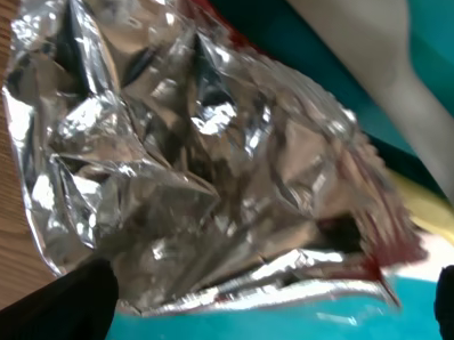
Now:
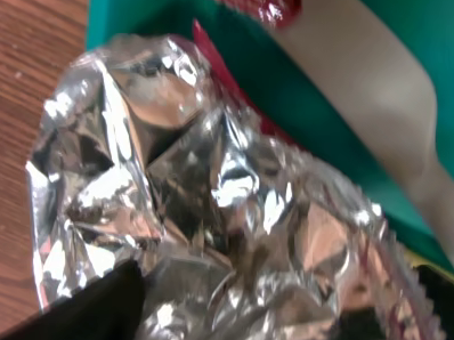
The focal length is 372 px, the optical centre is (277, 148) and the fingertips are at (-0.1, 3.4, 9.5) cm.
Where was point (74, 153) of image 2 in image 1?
[50, 80]
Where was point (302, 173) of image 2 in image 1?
[278, 89]
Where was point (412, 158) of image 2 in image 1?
[385, 68]
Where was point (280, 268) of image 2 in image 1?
[262, 188]
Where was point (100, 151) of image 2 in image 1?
[76, 77]
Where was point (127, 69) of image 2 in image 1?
out of view
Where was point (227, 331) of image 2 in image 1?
[214, 253]
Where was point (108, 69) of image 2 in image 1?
out of view
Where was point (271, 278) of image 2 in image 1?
[254, 198]
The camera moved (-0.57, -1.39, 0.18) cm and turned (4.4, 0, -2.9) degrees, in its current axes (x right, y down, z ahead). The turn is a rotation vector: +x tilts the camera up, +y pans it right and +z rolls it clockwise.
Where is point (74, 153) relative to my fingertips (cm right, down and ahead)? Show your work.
Same point in image 1: (50, 80)
Lens distortion: small
Without the rotation = (50, 80) rotated by (-4.4, 0, 2.9) degrees = (56, 98)
Shift in y = 98 - 153 = -55 px
Pixels from centre = 98 - 148 = -50 px
Depth = (focal length * move down - pixels from centre * move ahead) / shift = (372 * (-1.39) - (-50) * 0.18) / (-55) = (-517.08 - (-9)) / (-55) = -508.08 / (-55) = 9.2 cm
Right of the camera = (x - centre x) * depth / focal length = (74 - 277) * 9.2 / 372 = -5.0 cm
Down from the camera = (y - centre y) * depth / focal length = (153 - 148) * 9.2 / 372 = 0.1 cm
Offset = (right, down, depth) - fingertips = (-5.0, 0.1, 9.2) - (-0.1, 3.4, 9.5) = (-4.9, -3.3, -0.3) cm
Between the fingers? no
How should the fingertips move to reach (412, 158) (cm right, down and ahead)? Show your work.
Same point in image 1: (385, 68)
Lens distortion: small
Without the rotation = (385, 68) rotated by (-4.4, 0, 2.9) degrees = (387, 103)
Shift in y = 103 - 158 = -55 px
Pixels from centre = 103 - 148 = -45 px
Depth = (focal length * move down - pixels from centre * move ahead) / shift = (372 * (-1.39) - (-45) * 0.18) / (-55) = (-517.08 - (-8.1)) / (-55) = -508.98 / (-55) = 9.3 cm
Right of the camera = (x - centre x) * depth / focal length = (412 - 277) * 9.3 / 372 = 3.4 cm
Down from the camera = (y - centre y) * depth / focal length = (158 - 148) * 9.3 / 372 = 0.2 cm
Offset = (right, down, depth) - fingertips = (3.4, 0.2, 9.3) - (-0.1, 3.4, 9.5) = (3.5, -3.2, -0.2) cm
Between the fingers? no
